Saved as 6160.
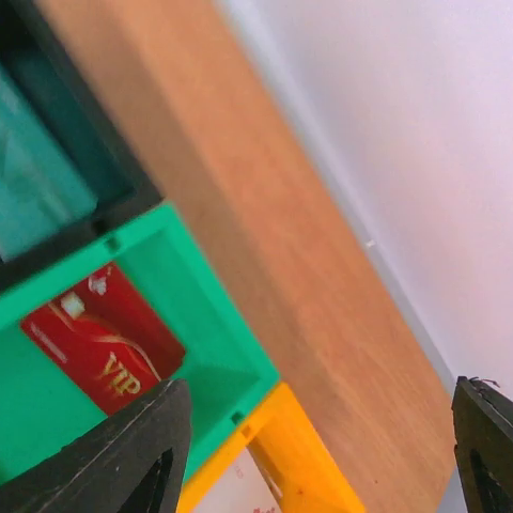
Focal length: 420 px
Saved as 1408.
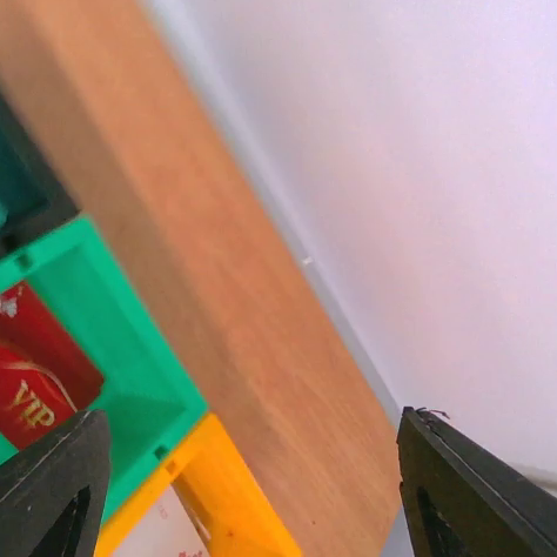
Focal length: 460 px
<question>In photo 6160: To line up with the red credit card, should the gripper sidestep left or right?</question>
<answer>Left.</answer>
